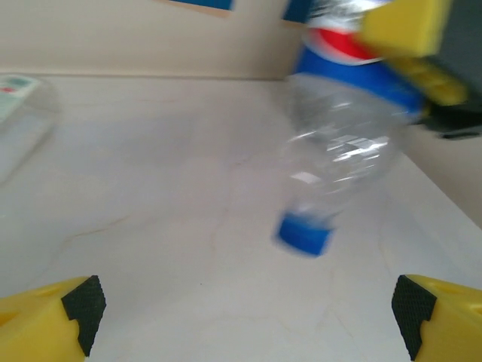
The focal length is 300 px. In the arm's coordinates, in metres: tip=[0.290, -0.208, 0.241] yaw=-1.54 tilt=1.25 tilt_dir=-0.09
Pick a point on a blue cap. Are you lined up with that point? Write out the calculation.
Blue cap: at (303, 234)
Spot straight below the gripper: below the picture
Error right in the picture ≈ 0.046 m
Error up in the picture ≈ 0.053 m
Picture right, in the arm's axes = (cos(yaw), sin(yaw)) = (cos(-1.54), sin(-1.54)) = (0.031, -1.000)
Picture up, in the arm's axes = (-sin(yaw), cos(yaw)) = (1.000, 0.031)
Move = error right × picture right + error up × picture up = 0.046 × (0.031, -1.000) + 0.053 × (1.000, 0.031) = (0.054, -0.044) m
Target = tip + move = (0.290, -0.208) + (0.054, -0.044) = (0.344, -0.252) m
Length of the move = √(0.054² + (-0.044)²) = 0.070 m
Lined up (within 0.02 m)? 0.070 ≥ 0.02, so no
